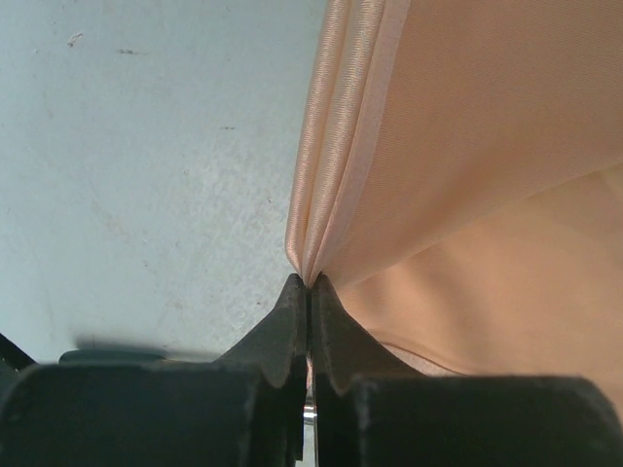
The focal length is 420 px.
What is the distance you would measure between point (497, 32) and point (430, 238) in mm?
75

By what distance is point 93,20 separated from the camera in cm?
19.4

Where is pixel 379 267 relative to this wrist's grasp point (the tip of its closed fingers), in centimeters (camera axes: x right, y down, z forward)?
(2.8, -0.3, 2.1)

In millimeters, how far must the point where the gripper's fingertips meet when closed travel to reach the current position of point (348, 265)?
18

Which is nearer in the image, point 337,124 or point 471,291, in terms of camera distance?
point 337,124

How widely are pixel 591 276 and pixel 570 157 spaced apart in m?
0.048

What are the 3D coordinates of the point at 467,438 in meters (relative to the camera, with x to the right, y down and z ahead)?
(0.011, 0.015, 0.030)

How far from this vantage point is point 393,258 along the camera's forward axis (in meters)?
0.168

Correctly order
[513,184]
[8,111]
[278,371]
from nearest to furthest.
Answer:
[278,371] → [513,184] → [8,111]

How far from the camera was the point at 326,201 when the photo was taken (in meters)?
0.133

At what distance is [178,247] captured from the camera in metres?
0.229

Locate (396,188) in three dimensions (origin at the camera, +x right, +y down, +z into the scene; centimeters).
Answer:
(3.0, -1.6, 14.9)

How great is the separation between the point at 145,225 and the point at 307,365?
0.592 ft

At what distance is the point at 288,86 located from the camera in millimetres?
174

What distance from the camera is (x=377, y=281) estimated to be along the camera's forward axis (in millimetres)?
186

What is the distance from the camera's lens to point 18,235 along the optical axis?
0.896 feet

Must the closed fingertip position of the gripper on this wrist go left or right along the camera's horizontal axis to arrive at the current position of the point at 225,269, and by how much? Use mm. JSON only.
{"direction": "left", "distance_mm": 45}

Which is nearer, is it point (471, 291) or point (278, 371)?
point (278, 371)

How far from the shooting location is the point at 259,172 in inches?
7.64

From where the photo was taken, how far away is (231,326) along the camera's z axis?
23.7 cm

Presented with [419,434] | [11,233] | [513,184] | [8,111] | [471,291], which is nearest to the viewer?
[419,434]

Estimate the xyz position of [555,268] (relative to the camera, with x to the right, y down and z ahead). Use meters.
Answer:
(0.094, 0.013, 0.161)

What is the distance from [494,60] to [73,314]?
289 mm

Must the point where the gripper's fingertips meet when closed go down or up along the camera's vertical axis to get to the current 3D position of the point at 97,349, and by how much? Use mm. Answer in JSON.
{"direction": "down", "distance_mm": 64}

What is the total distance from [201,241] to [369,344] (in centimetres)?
15.4

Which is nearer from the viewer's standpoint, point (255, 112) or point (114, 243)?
point (255, 112)

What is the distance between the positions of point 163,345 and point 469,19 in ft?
0.787
